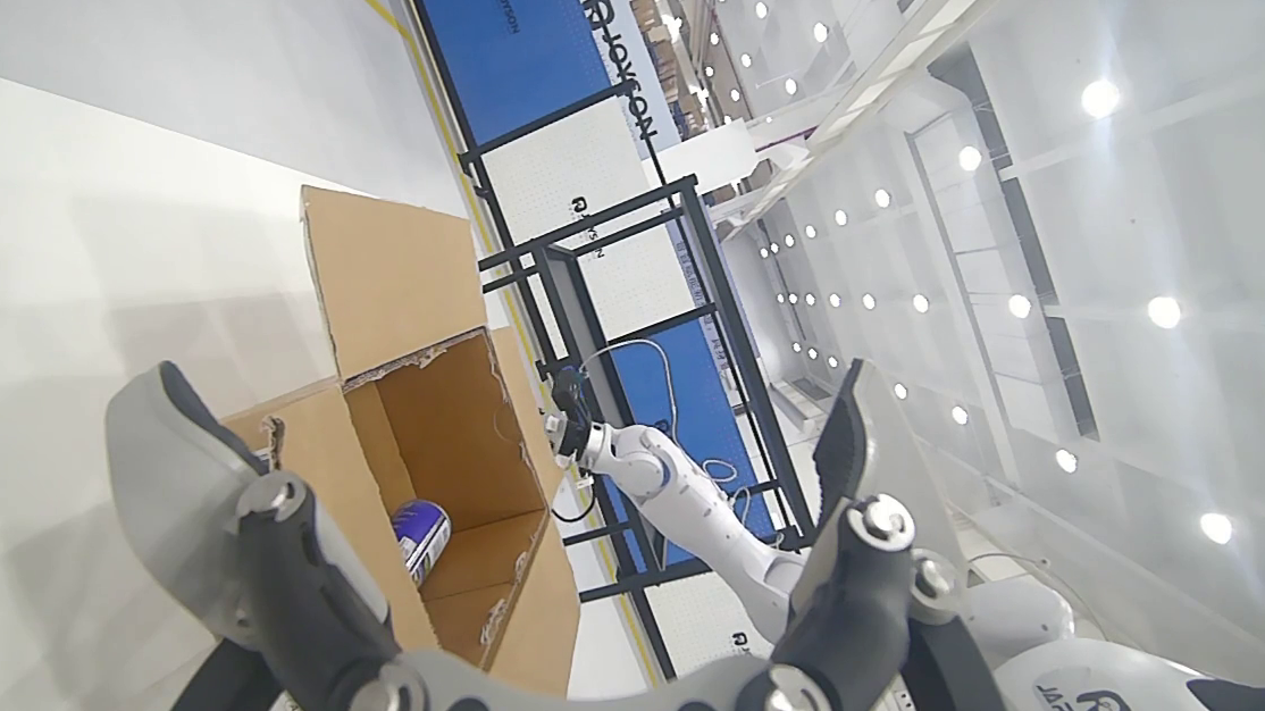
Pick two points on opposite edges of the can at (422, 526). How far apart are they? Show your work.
Physical size ~ 6.9 cm
Opposite edges: (414, 500), (435, 565)
Apparent size = sqrt((435 - 414)**2 + (565 - 500)**2) = 68 px
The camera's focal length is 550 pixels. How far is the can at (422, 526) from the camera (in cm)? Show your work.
Distance = focal length * physical size / apparent size = 550 * 6.9 / 68 = 55.8 cm
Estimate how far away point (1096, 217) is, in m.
3.927
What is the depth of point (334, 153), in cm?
200.1
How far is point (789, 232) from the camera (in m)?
6.292
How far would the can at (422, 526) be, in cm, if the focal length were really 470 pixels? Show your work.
Distance = focal length * physical size / apparent size = 470 * 6.9 / 68 = 47.7 cm
